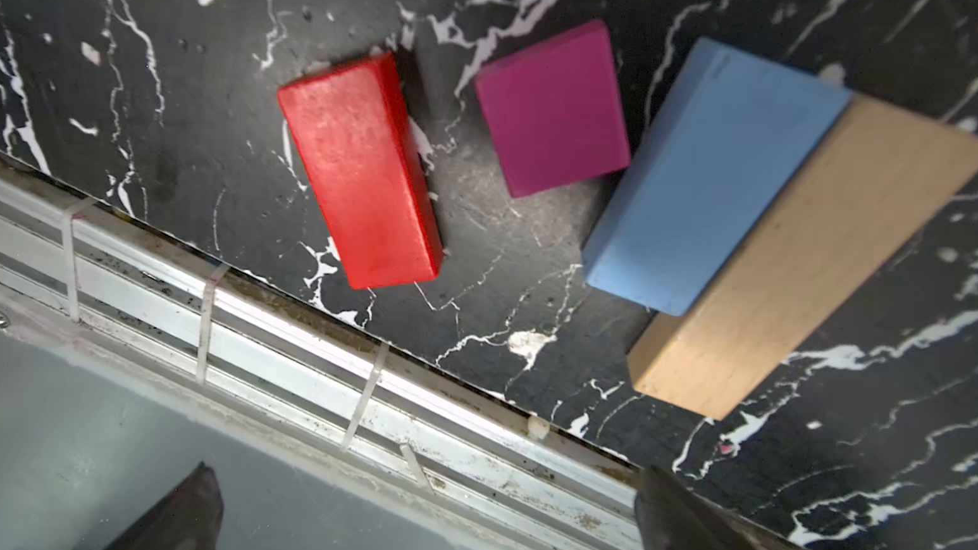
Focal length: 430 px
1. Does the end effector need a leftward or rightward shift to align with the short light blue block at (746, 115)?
To center on the short light blue block at (746, 115), the arm must translate right.
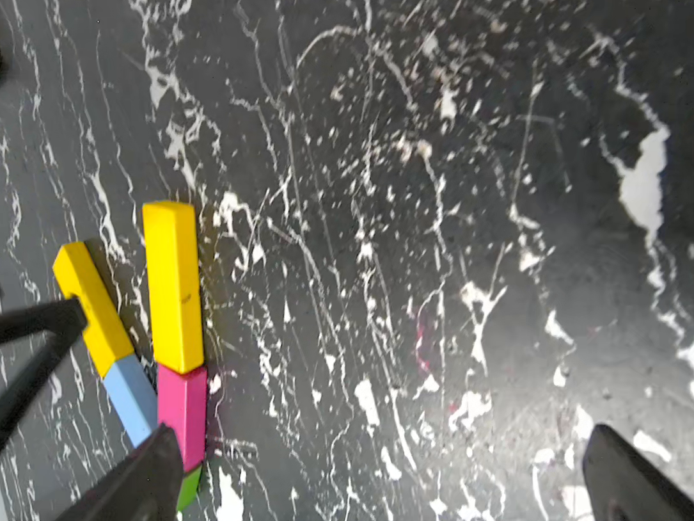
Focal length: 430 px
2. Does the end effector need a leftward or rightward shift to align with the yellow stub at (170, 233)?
To center on the yellow stub at (170, 233), the arm must translate left.
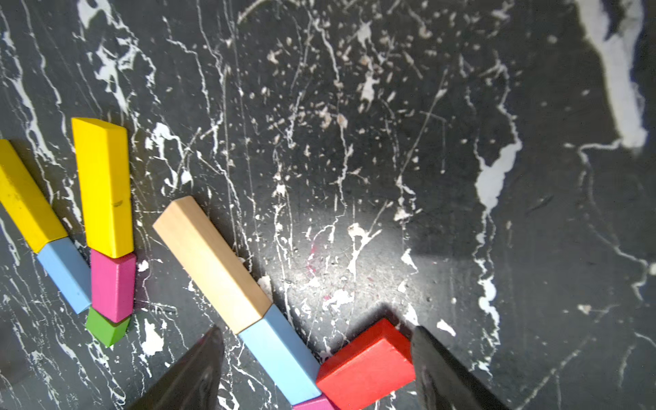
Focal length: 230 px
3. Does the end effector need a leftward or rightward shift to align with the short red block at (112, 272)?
To center on the short red block at (112, 272), the arm must translate left.
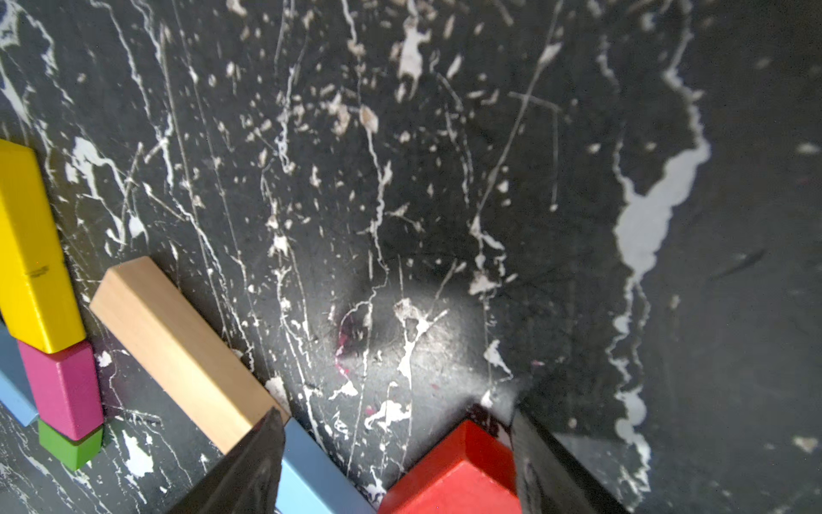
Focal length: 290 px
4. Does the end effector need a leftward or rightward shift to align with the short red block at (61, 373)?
To center on the short red block at (61, 373), the arm must translate left.
